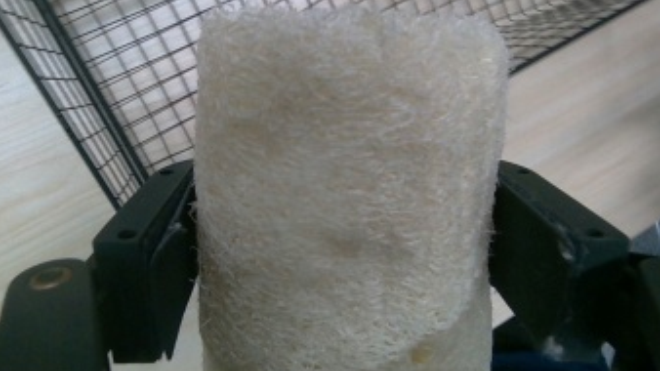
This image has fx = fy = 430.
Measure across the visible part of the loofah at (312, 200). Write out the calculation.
Actual size ≈ 5.6 cm
Endpoints: (198, 200), (493, 200)
Size in pixels = 493 - 198 = 295 px
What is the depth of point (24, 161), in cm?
22.5
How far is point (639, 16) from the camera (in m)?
0.335
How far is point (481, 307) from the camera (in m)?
0.081
